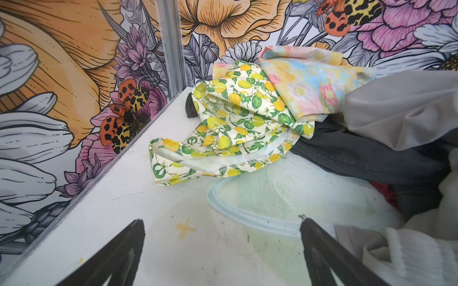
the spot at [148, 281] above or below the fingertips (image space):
below
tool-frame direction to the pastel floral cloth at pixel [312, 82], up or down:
up
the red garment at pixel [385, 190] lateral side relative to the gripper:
right
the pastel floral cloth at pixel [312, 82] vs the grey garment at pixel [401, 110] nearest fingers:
grey garment
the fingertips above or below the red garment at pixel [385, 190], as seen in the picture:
below
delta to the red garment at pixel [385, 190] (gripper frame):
23.9 cm to the right, then 8.1 cm down, then 11.3 cm forward
